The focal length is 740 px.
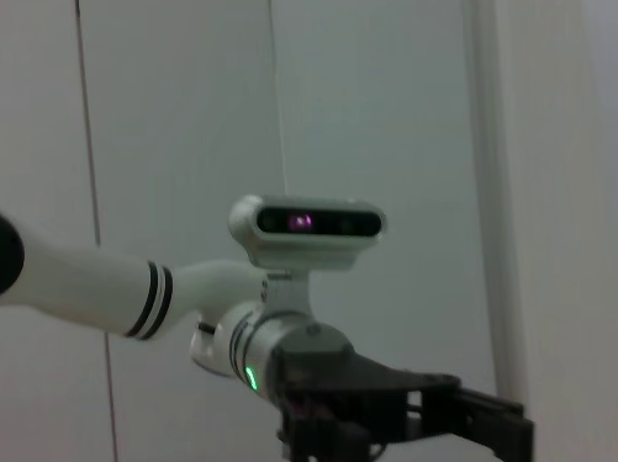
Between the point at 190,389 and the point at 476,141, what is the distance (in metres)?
0.763

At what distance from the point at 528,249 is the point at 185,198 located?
698mm

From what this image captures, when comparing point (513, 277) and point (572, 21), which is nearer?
point (572, 21)

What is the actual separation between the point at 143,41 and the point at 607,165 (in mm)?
1007

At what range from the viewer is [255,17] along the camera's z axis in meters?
1.556

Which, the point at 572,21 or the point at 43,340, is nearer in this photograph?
the point at 572,21

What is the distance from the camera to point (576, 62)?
41.86 inches

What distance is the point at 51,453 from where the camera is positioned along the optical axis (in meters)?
1.510

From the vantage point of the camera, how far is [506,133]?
54.79 inches

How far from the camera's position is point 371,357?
148.3 centimetres

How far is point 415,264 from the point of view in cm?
147.9

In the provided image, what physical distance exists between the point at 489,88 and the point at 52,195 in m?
0.922

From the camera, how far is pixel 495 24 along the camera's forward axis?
1.412m

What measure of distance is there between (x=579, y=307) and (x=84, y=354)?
0.959m

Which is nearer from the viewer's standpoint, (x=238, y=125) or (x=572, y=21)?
(x=572, y=21)

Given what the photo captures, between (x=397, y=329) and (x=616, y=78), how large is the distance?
69.3 centimetres

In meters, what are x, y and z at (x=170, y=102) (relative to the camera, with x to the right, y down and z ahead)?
(-0.291, -0.271, 1.581)

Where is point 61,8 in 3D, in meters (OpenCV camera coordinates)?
(-0.525, -0.473, 1.604)

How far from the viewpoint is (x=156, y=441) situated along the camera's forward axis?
1.520m

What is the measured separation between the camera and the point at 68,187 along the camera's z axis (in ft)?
5.209

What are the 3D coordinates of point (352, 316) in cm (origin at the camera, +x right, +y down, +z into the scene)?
(8.7, 17.1, 149.2)
